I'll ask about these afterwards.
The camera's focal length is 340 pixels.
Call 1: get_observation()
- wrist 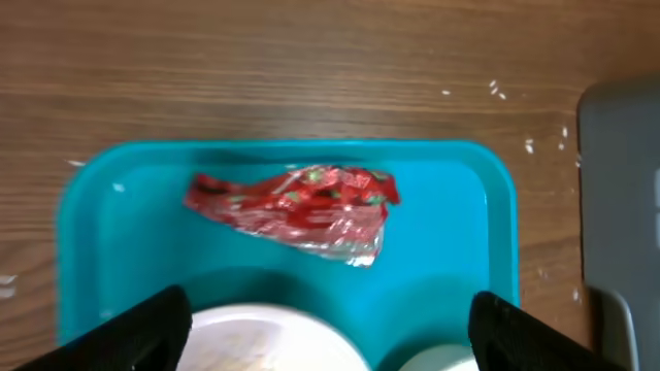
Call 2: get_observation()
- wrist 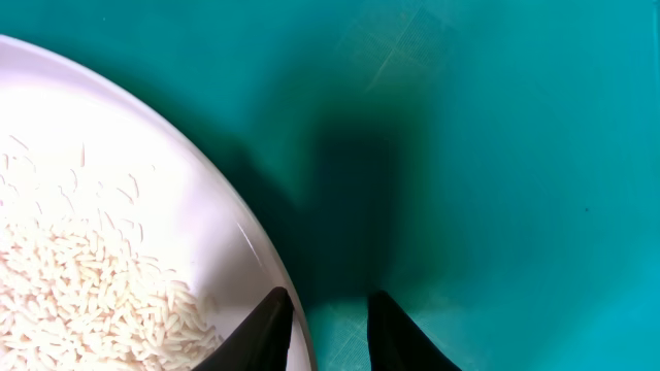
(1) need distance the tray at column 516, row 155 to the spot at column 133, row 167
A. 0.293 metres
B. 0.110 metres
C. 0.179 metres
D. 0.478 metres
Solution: B
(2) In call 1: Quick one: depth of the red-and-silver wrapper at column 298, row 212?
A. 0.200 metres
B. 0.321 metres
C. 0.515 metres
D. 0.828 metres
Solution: A
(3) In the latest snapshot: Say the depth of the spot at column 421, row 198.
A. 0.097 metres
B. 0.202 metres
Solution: A
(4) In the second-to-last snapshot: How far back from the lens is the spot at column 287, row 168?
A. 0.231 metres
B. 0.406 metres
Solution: A
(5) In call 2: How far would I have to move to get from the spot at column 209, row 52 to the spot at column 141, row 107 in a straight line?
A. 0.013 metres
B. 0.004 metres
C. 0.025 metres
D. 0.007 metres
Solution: C
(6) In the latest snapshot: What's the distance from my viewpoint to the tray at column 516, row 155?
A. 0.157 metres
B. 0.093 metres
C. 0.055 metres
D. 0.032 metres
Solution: B
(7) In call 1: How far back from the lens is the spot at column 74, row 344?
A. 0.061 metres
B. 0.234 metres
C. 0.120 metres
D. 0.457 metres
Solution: A
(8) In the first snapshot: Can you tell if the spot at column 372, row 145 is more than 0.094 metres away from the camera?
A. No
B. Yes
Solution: B
